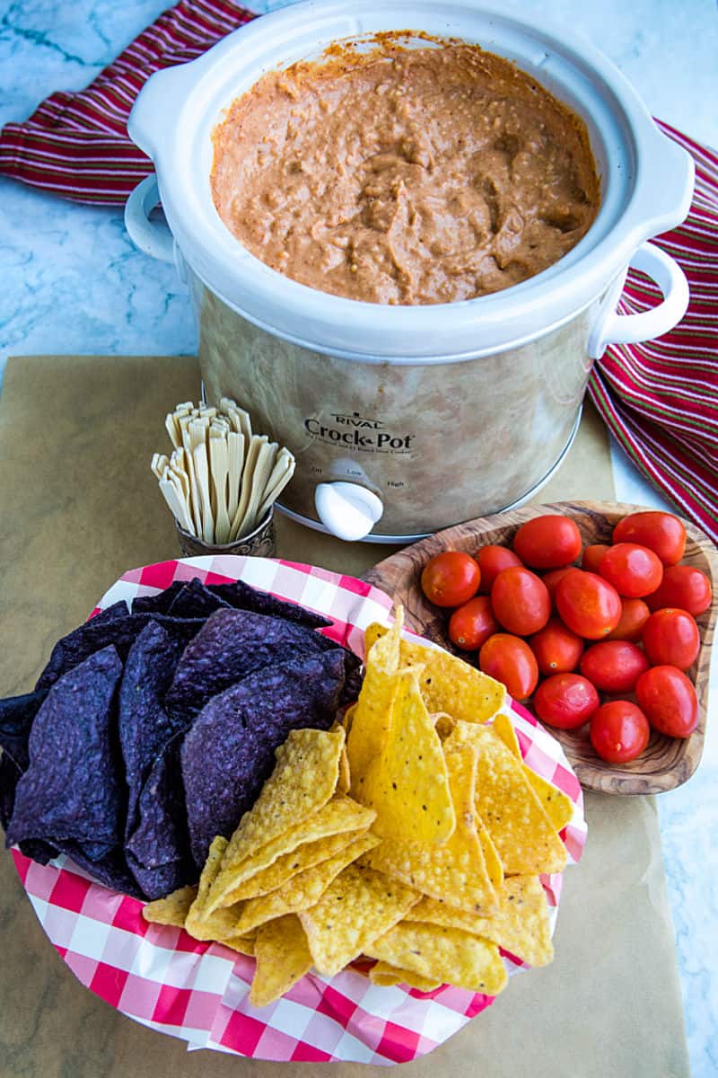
1. Distance, the cherry tomato at (669, 701) to the refried bean dip at (405, 173)? Answer in a sentence.
As the crow flies, the cherry tomato at (669, 701) to the refried bean dip at (405, 173) is 25.4cm.
2. Check whether the cherry tomato at (669, 701) measures more than 6cm from side to side. Reply YES or NO.
NO
3. Distance of the yellow tortilla chip at (408, 773) from the lens? Answer in a sentence.
The estimated depth of the yellow tortilla chip at (408, 773) from the camera is 56.1cm.
